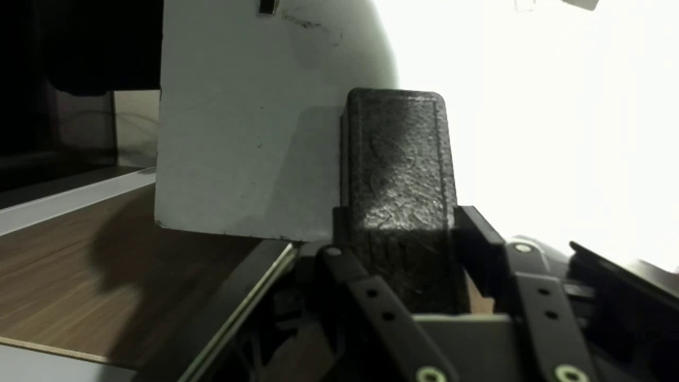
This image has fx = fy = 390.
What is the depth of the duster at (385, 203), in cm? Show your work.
Real size ≈ 5.1 cm
Edge pixels: (342, 208), (456, 195)
Apparent size = sqrt((456 - 342)^2 + (208 - 195)^2) = 115 px
Depth = focal length * real size / apparent size = 390 * 5.1 / 115 = 17.3 cm
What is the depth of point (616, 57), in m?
0.20
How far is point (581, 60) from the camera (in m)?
0.20
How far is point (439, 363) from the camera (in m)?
0.07
